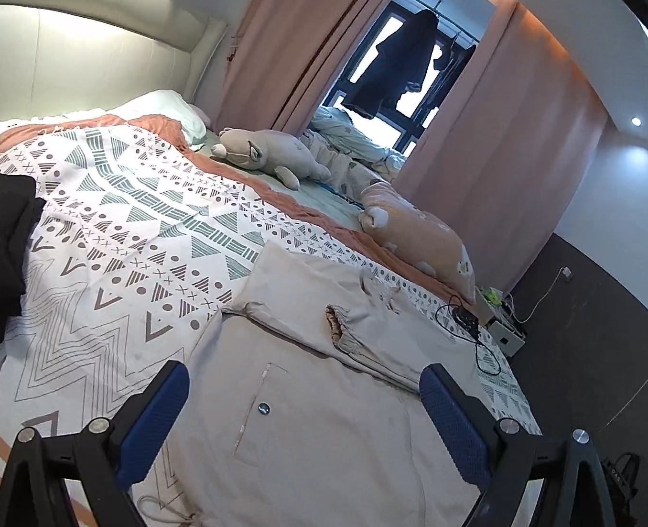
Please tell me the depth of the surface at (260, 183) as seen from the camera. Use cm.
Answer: 102.7
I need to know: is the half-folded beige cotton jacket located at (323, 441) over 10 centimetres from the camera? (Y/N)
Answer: Y
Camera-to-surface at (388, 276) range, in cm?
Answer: 90.2
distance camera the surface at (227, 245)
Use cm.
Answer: 58.6
